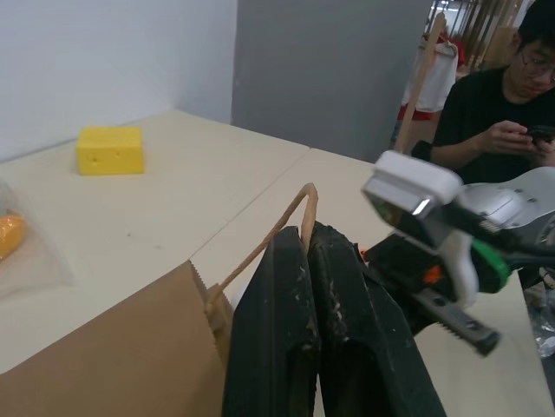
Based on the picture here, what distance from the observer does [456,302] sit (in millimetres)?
199

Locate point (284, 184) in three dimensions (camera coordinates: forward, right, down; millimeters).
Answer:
(582, 10, -42)

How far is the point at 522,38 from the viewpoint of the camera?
0.88 m

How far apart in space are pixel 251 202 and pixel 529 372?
378 millimetres

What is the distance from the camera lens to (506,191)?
0.23m

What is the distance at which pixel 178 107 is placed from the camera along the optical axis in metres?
0.88

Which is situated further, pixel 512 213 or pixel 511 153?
pixel 511 153

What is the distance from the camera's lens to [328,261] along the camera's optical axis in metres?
0.07

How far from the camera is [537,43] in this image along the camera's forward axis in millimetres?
859

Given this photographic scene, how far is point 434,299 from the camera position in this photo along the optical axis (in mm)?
190

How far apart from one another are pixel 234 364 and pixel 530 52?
1.13 meters

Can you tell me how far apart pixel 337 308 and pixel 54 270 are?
38.2 centimetres

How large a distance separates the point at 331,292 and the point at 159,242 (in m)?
0.38

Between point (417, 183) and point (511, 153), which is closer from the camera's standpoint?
point (417, 183)

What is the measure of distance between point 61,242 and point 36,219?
6.4 centimetres

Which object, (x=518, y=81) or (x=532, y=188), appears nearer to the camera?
(x=532, y=188)

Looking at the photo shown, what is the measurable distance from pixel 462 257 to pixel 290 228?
14.7 centimetres

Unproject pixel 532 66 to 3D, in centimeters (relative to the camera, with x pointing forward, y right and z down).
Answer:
(87.6, 65.5, -37.0)

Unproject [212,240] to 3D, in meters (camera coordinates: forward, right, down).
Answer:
(0.429, -0.082, 0.038)

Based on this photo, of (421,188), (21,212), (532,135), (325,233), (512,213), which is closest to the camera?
(325,233)

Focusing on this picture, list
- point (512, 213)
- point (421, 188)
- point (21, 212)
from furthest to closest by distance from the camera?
1. point (21, 212)
2. point (512, 213)
3. point (421, 188)

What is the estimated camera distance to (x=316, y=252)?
0.08 m

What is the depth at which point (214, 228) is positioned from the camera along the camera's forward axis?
45.1cm
